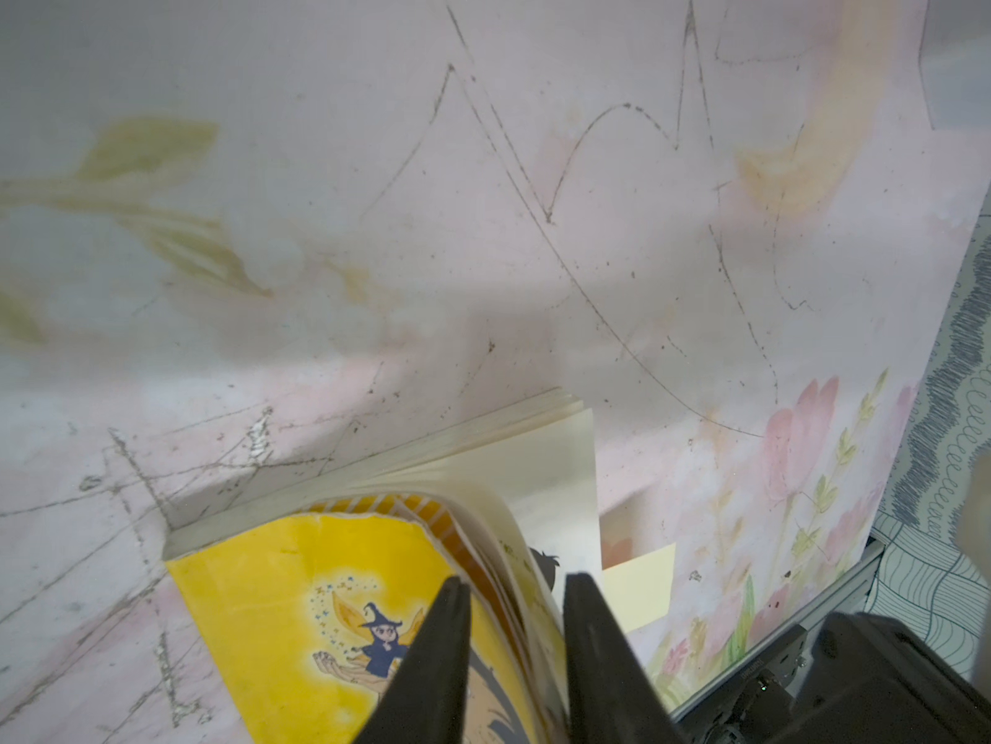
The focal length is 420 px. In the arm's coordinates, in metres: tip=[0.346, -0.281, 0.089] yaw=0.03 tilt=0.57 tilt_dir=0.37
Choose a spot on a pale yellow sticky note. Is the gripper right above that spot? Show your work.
Pale yellow sticky note: at (638, 582)
Spot straight below the gripper: (426, 471)
Offset right in the picture ≈ 0.132 m
Offset up in the picture ≈ -0.119 m
Picture right, in the arm's axes = (cos(yaw), sin(yaw)) = (cos(0.03), sin(0.03)) = (1.000, 0.030)
Picture up, in the arm's axes = (-sin(yaw), cos(yaw)) = (-0.030, 1.000)
Move = offset right × picture right + offset up × picture up = 0.132 × (1.000, 0.030) + (-0.119) × (-0.030, 1.000) = (0.136, -0.115) m
Goal = tip + move = (0.346, -0.281) + (0.136, -0.115) = (0.482, -0.396) m
Distance to move = √(0.136² + (-0.115)²) = 0.178 m
Lined up (within 0.02 m)? 0.178 ≥ 0.02, so no
